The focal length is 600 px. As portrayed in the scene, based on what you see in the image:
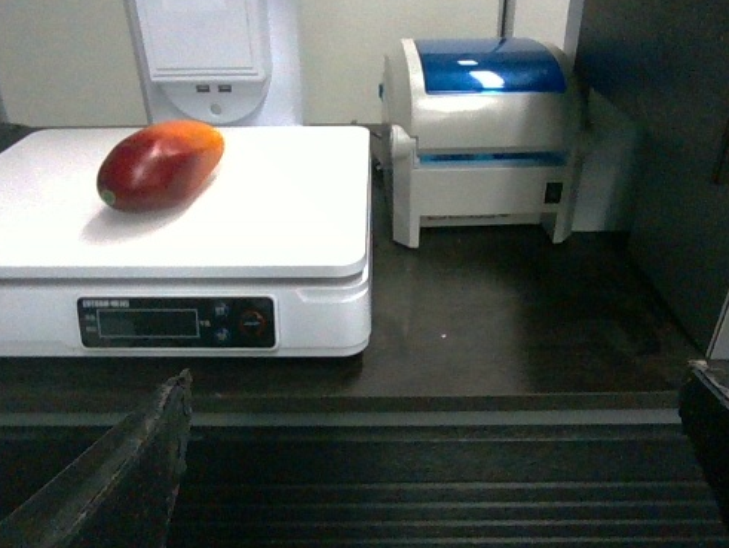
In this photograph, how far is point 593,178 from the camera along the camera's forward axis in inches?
21.95

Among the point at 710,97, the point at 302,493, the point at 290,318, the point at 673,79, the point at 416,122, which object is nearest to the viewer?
the point at 710,97

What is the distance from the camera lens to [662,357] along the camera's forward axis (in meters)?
0.44

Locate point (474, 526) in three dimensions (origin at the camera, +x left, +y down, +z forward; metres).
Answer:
(-0.084, 0.193, 0.460)

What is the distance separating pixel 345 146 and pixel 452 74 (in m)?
0.12

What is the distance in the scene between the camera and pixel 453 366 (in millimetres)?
431

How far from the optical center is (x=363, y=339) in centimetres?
41.3

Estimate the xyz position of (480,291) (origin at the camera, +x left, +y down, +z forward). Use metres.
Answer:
(-0.099, 0.015, 0.514)

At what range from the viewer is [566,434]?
0.42 m

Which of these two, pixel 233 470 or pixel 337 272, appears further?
pixel 233 470

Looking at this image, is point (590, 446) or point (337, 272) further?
point (590, 446)

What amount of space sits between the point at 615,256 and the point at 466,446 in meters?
0.25

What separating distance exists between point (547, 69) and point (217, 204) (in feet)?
1.01

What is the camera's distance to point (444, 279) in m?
0.53

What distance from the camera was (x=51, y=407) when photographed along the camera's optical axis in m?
0.40

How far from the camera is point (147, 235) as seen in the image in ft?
1.37

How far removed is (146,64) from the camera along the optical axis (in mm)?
659

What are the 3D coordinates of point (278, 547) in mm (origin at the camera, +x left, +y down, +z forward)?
(67, 211, 466)

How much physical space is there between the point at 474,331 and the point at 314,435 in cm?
14.6

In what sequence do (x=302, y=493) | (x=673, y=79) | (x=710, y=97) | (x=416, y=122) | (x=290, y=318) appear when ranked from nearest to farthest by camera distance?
1. (x=710, y=97)
2. (x=673, y=79)
3. (x=290, y=318)
4. (x=302, y=493)
5. (x=416, y=122)

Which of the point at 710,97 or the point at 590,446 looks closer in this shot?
the point at 710,97

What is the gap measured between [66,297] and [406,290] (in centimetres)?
26.2

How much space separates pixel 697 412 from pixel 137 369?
1.281 ft
